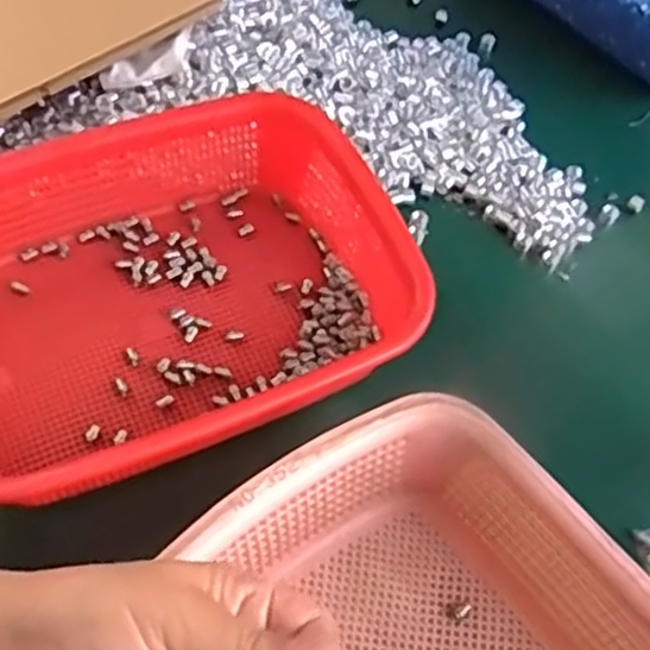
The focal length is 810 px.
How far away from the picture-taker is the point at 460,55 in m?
0.69

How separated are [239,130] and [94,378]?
18.7cm

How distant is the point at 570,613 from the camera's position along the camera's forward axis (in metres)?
0.41

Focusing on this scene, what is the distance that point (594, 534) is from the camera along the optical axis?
1.256 ft

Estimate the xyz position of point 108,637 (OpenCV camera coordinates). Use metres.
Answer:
(-0.072, 0.104, 0.261)

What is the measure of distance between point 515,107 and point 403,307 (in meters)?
0.28

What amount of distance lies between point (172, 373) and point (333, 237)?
0.501 ft

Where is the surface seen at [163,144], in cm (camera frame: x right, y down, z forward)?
(-10.3, -11.4, 52.1)

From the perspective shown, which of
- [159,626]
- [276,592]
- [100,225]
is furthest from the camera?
[100,225]

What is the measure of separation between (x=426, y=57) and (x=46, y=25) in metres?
0.29

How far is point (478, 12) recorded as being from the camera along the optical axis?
2.392 ft

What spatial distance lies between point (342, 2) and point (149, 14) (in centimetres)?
18.8

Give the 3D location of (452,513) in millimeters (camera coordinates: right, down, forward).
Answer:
(71, 106, 446)

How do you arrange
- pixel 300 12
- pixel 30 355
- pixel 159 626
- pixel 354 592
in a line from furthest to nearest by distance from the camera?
pixel 300 12
pixel 30 355
pixel 354 592
pixel 159 626

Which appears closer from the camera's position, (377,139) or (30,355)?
(30,355)

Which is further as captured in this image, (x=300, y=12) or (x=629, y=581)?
(x=300, y=12)

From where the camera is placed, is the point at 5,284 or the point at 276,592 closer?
the point at 276,592

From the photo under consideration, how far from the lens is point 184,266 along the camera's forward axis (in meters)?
0.52

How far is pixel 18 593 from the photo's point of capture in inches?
10.91

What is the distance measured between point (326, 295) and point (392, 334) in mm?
91

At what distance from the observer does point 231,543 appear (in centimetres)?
36.7

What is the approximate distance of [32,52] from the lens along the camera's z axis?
0.56 m

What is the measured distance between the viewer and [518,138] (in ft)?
2.09
